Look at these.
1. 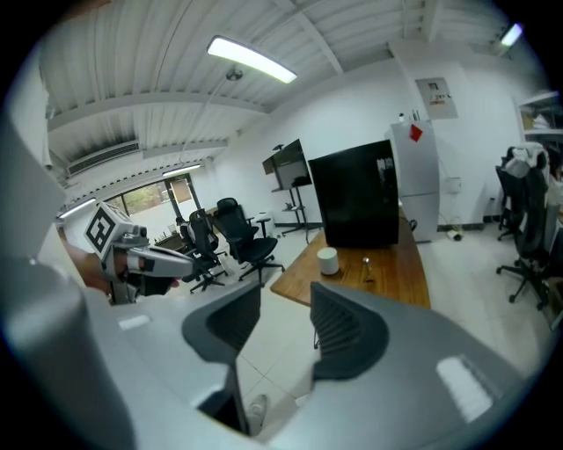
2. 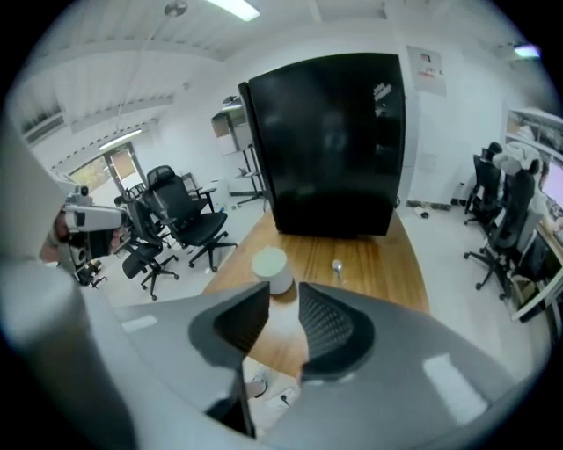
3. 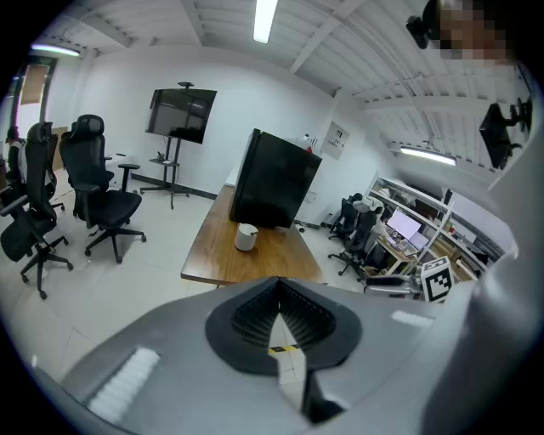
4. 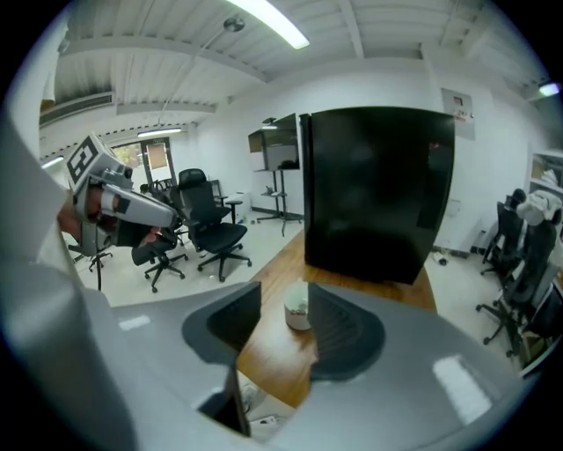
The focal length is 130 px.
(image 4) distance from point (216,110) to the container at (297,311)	438 cm
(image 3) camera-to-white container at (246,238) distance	49 cm
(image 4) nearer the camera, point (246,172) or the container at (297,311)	the container at (297,311)
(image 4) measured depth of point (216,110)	271 cm
